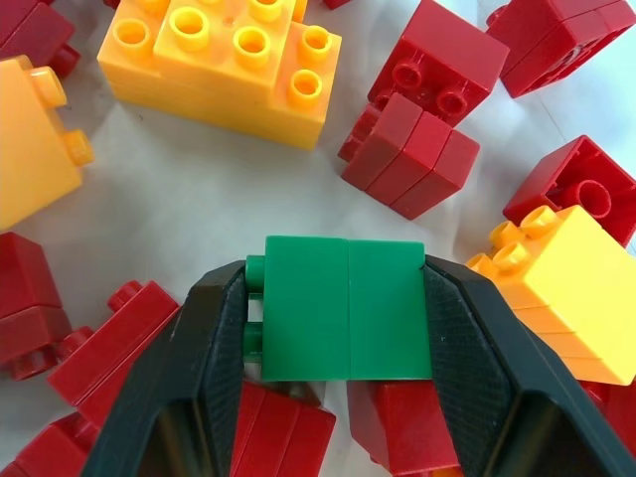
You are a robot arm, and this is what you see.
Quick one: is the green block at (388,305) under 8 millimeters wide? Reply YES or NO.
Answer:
NO
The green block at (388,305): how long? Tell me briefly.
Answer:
Approximately 32 millimeters.
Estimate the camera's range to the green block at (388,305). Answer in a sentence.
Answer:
That's 93 millimeters.
